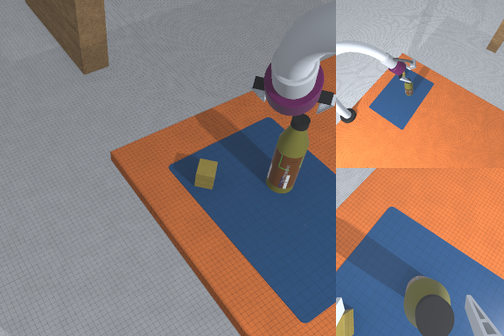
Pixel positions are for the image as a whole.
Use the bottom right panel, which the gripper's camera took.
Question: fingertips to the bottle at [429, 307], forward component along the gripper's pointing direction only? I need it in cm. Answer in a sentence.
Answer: The bottle at [429, 307] lies ahead of the gripper tips, along the gripper axis, by 0.7 centimeters.

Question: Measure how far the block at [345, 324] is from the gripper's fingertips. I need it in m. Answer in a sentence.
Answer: The gap from the gripper tips to the block at [345, 324] is around 0.184 meters.

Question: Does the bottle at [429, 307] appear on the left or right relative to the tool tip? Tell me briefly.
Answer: The bottle at [429, 307] is positioned to the gripper's right.

